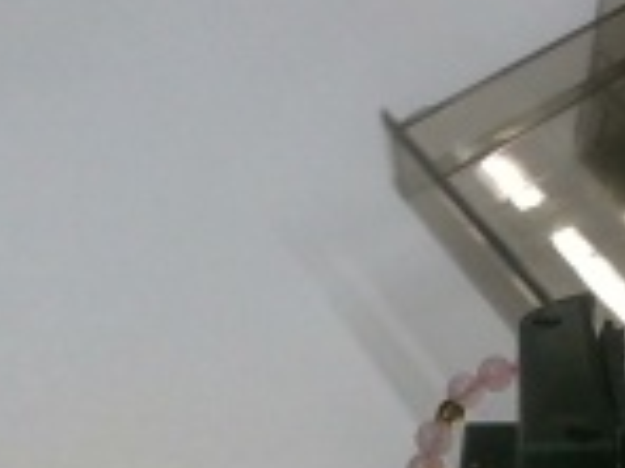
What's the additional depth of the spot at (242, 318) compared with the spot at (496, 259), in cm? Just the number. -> 6.4
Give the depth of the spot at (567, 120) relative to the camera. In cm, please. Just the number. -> 30.6
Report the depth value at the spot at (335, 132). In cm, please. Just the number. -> 31.3
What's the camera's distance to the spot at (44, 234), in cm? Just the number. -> 29.9
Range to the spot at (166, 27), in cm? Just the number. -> 35.1
